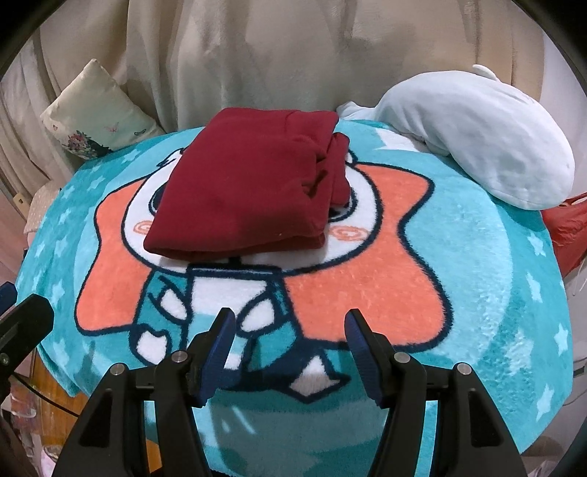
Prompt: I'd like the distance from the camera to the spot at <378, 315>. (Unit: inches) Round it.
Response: 7 in

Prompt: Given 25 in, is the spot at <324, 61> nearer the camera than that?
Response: Yes

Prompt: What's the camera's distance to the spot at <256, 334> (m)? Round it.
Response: 0.18 m

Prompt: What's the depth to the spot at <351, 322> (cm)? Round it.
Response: 11 cm

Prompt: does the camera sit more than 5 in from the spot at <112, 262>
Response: Yes

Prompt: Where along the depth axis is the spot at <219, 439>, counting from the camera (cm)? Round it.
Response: 13 cm

